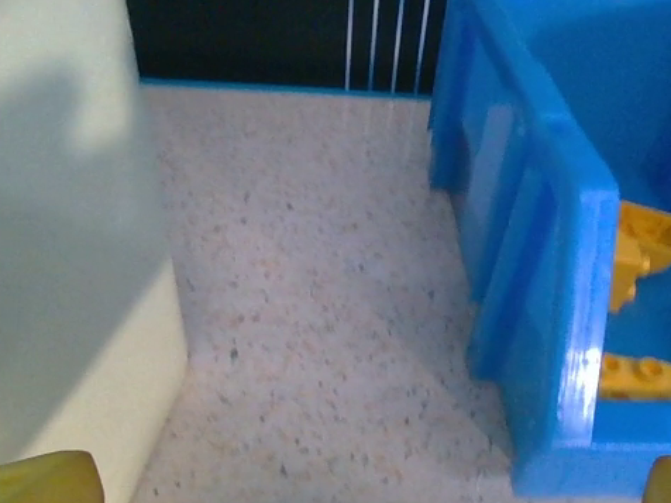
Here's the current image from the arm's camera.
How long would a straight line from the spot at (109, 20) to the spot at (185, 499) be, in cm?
14.5
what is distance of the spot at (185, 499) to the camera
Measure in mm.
181
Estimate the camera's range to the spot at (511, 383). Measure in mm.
195
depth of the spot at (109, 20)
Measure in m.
0.129
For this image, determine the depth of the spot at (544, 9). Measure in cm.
27.9
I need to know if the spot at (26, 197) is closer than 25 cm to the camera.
Yes
